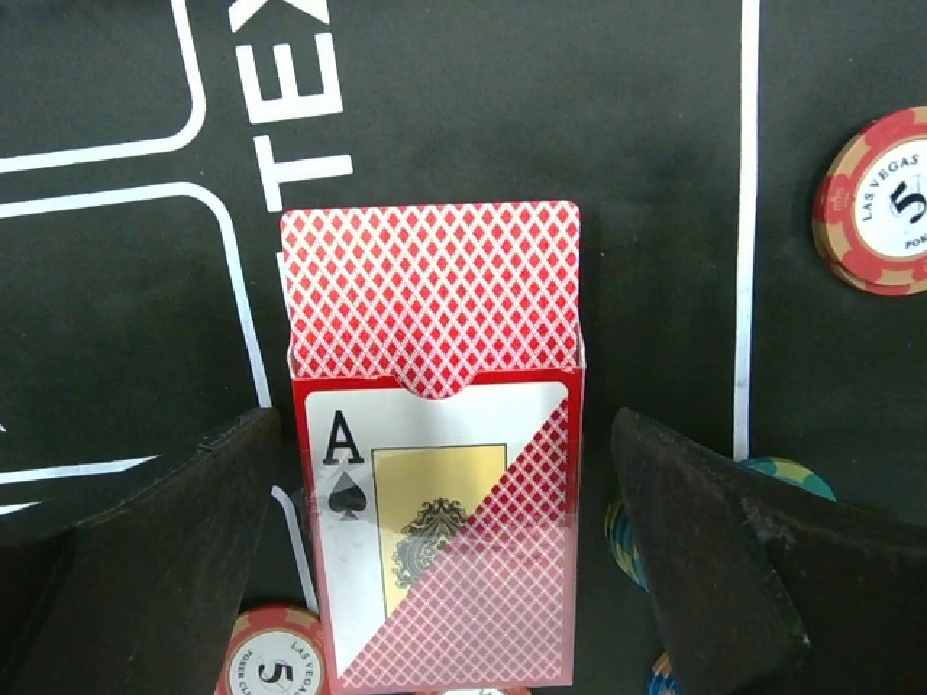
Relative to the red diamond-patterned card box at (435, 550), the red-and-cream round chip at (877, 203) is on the right in the image.
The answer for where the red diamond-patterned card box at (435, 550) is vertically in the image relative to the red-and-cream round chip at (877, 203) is down.
